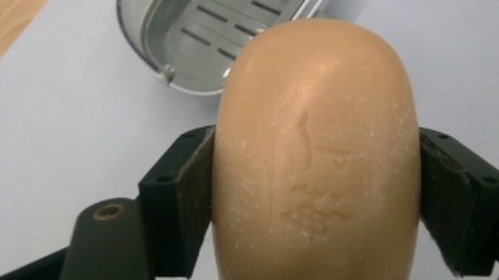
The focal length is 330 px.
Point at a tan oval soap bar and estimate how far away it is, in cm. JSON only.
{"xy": [316, 154], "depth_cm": 8.2}
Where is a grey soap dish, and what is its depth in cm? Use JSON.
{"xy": [192, 18], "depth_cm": 18.9}
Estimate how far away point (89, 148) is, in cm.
21.7
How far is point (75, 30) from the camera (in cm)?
23.0
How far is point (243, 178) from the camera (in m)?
0.086
